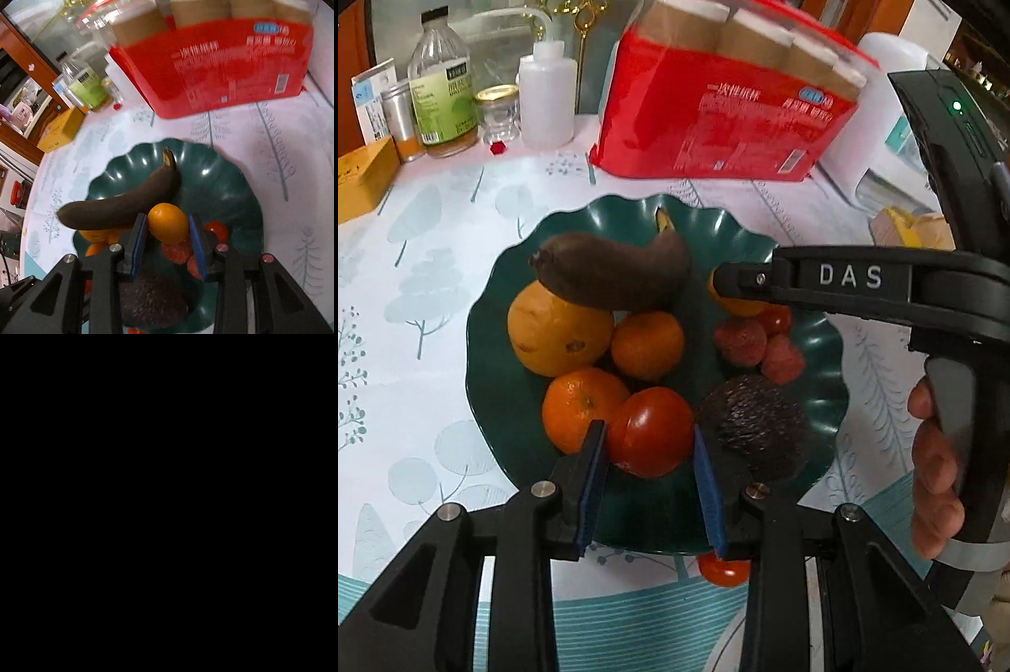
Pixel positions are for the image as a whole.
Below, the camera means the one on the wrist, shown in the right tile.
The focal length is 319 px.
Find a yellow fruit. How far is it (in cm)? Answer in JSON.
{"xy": [558, 333], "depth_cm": 14.3}
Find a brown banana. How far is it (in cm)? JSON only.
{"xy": [611, 272], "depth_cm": 12.4}
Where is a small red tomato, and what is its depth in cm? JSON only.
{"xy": [723, 569], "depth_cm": 12.7}
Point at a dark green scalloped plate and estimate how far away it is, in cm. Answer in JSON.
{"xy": [723, 237], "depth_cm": 23.2}
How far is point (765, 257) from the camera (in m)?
0.226
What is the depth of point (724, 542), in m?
0.068
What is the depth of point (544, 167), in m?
0.271
